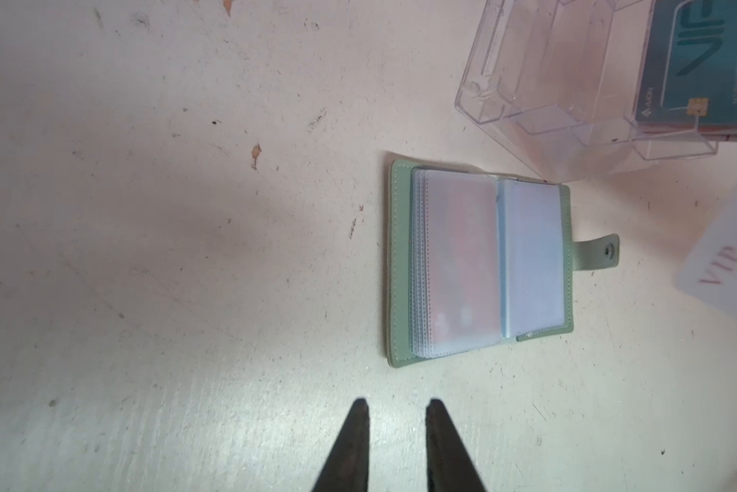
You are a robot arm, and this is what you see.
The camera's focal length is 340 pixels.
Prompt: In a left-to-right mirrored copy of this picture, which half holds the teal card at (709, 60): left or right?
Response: left

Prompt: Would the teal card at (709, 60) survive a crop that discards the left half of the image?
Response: yes

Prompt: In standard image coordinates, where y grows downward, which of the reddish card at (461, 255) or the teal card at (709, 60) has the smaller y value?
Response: the teal card

